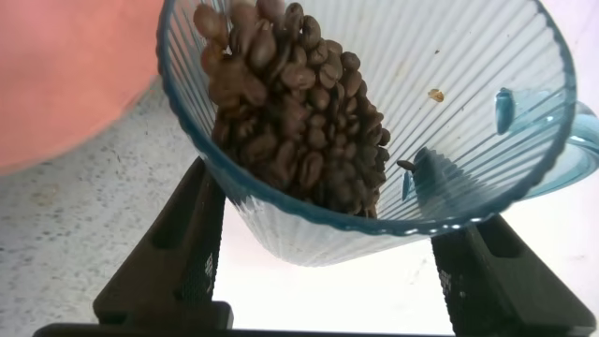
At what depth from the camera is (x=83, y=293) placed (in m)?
0.221

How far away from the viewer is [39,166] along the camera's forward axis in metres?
0.162

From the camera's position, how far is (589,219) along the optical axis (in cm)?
33.4

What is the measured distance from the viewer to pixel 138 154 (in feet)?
0.765

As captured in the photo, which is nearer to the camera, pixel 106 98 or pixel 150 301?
pixel 150 301

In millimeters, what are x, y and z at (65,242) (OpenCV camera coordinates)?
(-148, 46, 193)

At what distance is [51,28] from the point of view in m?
0.110

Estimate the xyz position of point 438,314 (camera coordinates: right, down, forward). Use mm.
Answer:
(154, 156, 330)

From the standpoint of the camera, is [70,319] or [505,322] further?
[70,319]

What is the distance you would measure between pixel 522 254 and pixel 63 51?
0.525 feet

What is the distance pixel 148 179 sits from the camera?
0.828ft

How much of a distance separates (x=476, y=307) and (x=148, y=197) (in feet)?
0.826

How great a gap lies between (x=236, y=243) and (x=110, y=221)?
0.160 m

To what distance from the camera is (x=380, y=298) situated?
1.129 ft

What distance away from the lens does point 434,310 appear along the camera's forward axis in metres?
0.329

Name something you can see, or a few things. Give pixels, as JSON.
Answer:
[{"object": "beans", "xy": [294, 103]}]

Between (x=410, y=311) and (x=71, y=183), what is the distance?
0.343 meters

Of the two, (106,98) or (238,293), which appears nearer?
(106,98)
